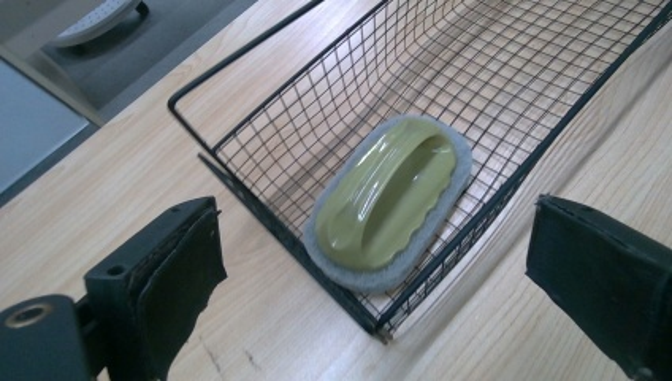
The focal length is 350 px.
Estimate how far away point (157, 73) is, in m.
1.344
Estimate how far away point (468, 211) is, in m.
0.238
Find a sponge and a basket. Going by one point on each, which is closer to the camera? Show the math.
Sponge: pixel (385, 200), depth ≈ 21.4 cm
Basket: pixel (495, 67), depth ≈ 29.0 cm
Comparison: 21.4 < 29.0
Closer: sponge
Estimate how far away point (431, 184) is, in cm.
22.3
